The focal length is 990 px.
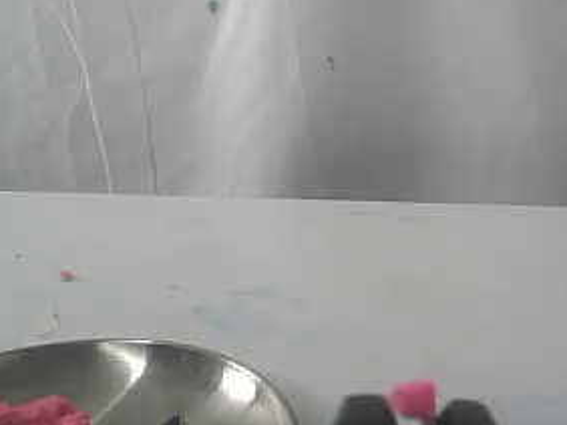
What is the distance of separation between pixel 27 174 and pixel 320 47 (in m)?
0.331

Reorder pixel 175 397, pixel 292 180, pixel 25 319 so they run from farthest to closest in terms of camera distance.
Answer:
pixel 292 180 → pixel 25 319 → pixel 175 397

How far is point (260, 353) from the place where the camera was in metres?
0.596

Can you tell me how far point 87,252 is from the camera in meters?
0.795

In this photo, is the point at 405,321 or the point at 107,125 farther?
the point at 107,125

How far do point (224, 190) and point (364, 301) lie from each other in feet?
1.054

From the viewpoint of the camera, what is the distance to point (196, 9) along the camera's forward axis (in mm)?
875

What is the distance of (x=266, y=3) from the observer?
0.851m

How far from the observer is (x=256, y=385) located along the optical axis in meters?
0.533

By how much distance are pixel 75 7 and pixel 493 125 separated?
0.386 m

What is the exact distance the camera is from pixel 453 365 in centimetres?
54.8

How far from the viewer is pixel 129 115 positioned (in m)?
0.939

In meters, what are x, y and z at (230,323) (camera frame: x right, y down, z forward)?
(-0.033, 0.070, 0.640)

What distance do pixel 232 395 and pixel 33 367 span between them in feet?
0.370

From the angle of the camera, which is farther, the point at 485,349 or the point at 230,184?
the point at 230,184

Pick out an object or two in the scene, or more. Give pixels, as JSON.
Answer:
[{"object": "tiny pink crumb", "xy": [415, 399]}]

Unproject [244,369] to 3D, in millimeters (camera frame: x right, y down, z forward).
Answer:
(-21, 85, 545)

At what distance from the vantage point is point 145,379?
558 millimetres
